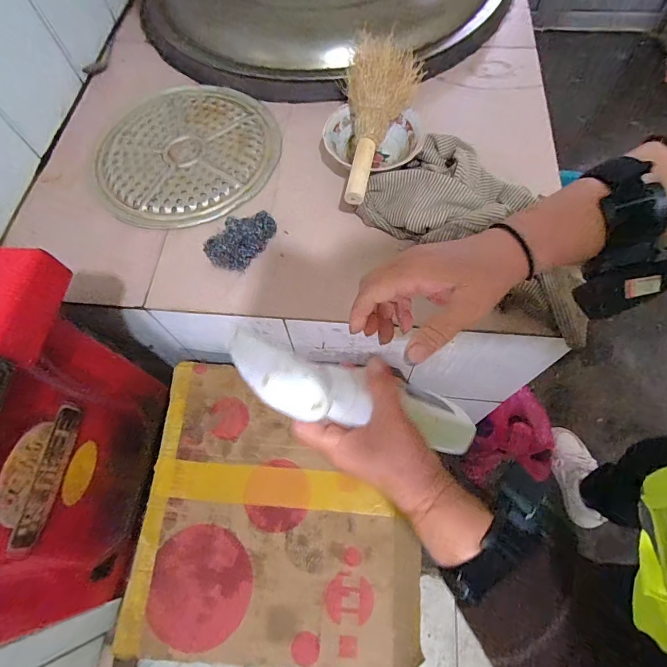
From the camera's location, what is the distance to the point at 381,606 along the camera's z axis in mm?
520

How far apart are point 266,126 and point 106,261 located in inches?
14.14

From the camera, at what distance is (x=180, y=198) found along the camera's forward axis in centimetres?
61.3

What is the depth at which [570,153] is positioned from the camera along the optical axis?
64.84 inches

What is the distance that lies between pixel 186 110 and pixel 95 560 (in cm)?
72.7

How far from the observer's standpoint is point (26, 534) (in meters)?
0.352

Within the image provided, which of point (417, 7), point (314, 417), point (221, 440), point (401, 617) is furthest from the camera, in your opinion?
point (417, 7)

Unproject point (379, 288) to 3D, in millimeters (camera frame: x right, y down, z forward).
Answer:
(34, -33, 283)

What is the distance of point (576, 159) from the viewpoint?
1.632 m

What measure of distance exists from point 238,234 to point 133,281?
0.185 metres

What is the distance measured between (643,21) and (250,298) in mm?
2496

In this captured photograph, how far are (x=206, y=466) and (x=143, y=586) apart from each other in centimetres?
17.3

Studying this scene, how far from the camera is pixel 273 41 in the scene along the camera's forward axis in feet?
2.372

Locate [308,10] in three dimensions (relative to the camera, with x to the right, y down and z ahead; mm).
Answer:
(-46, -593, 703)

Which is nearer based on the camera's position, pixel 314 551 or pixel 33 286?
pixel 33 286

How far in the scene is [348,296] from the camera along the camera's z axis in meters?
0.546

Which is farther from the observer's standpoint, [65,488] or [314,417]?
[65,488]

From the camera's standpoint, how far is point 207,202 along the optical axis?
1.999 ft

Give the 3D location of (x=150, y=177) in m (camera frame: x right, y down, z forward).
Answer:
(-0.302, -0.258, 0.634)

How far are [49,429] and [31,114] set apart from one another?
1.896ft

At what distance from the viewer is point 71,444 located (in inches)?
15.99

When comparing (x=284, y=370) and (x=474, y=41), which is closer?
(x=284, y=370)

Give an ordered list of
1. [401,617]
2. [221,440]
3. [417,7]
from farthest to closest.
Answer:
[417,7] → [221,440] → [401,617]
